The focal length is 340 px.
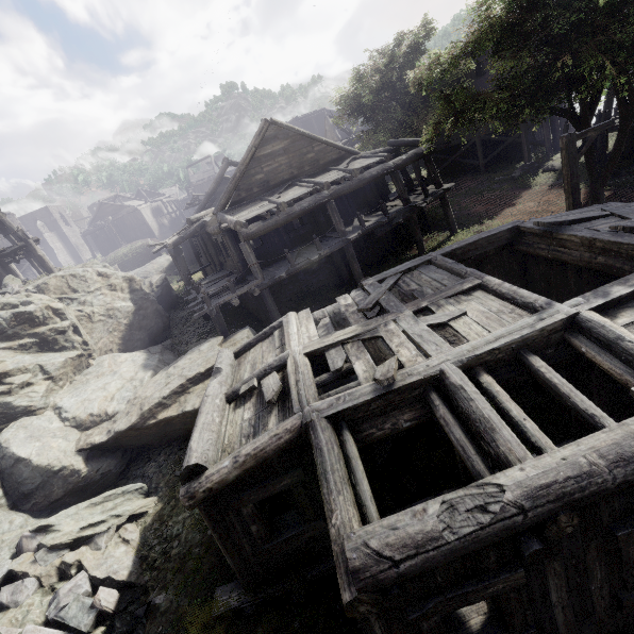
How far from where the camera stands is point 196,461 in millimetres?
5701

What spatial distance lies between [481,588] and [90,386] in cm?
1395

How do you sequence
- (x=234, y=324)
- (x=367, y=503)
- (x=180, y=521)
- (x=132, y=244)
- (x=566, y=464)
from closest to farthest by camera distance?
(x=566, y=464)
(x=367, y=503)
(x=180, y=521)
(x=234, y=324)
(x=132, y=244)

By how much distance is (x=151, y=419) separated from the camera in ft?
34.3

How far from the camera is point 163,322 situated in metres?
20.8

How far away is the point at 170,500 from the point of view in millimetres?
9416

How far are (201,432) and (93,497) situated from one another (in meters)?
7.05

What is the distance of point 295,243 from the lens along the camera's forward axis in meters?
17.4

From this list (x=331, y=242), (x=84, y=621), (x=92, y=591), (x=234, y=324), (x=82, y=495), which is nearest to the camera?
(x=84, y=621)

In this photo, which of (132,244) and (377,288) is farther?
(132,244)

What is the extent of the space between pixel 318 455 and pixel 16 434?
10.8 metres

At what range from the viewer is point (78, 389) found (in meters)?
13.0

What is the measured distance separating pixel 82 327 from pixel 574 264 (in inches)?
753

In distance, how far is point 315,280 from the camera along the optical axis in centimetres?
1821

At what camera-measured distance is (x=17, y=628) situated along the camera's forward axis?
22.4 feet

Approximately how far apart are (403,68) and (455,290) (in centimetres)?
2392

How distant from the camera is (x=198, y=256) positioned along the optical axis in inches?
1141

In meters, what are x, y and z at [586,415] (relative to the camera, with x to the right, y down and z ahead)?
(3.39, 1.23, 4.36)

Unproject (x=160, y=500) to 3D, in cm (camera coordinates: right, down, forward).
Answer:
(-437, 508, 953)

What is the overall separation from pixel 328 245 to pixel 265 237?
3.22 meters

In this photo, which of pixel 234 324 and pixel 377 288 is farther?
pixel 234 324

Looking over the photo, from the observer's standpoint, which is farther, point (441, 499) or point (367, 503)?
point (367, 503)

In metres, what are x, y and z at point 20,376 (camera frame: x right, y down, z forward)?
(-10.30, 2.03, 11.75)
